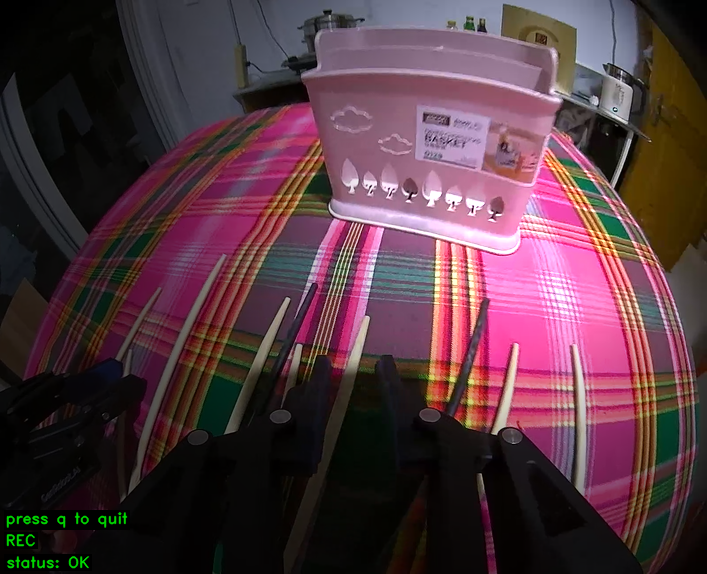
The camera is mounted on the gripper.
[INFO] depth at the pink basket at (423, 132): 12.2 centimetres.
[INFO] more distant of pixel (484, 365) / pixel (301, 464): Pixel (484, 365).
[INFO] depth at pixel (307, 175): 24.3 centimetres.
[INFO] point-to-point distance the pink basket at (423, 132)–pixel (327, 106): 5.8 centimetres.
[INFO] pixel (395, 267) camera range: 16.2 centimetres.
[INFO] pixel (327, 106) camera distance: 12.9 centimetres.
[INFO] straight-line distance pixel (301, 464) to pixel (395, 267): 12.4 centimetres.
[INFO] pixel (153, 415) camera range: 12.1 centimetres.
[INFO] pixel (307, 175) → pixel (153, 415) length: 24.0 centimetres.
